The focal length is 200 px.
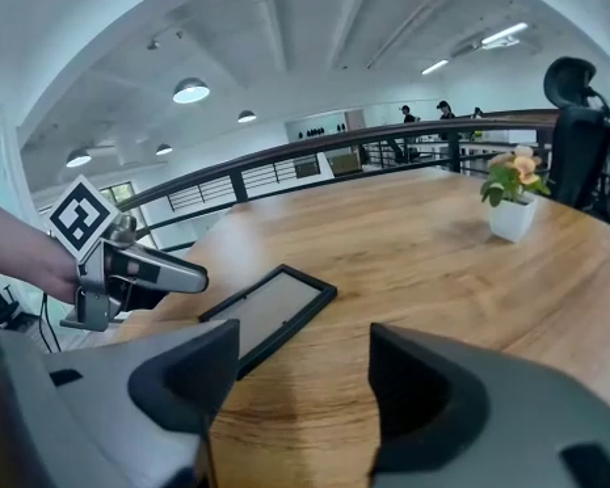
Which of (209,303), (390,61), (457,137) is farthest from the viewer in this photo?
(390,61)

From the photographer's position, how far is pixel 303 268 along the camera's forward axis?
0.32 m

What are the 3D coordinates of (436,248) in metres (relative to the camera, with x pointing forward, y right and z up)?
(0.286, 0.210, -0.010)

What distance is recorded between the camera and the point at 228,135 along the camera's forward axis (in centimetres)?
504.0

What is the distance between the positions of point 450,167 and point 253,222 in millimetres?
1123

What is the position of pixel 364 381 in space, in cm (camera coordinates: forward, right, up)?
(14.9, 5.0, -11.7)

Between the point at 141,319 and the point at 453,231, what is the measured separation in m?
0.57

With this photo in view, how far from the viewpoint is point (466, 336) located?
0.15 m

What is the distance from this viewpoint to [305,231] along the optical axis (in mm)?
455

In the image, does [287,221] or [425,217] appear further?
[287,221]

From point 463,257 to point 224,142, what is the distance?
6.24 m

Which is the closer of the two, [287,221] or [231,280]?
[231,280]

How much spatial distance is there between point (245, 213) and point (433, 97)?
7.08 metres

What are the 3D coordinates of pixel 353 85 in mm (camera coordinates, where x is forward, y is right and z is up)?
(4520, 1404, 4418)

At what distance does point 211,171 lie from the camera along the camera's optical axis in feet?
3.11

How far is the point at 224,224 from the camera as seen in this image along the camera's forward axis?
65.0 cm

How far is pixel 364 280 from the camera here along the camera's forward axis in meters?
0.27

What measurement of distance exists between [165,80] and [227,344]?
514.4 cm

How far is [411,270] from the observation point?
258 mm

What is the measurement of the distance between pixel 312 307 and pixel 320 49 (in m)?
5.81

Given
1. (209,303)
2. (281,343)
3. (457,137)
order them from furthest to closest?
1. (457,137)
2. (209,303)
3. (281,343)

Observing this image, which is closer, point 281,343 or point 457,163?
point 281,343

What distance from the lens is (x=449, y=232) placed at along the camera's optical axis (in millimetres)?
315
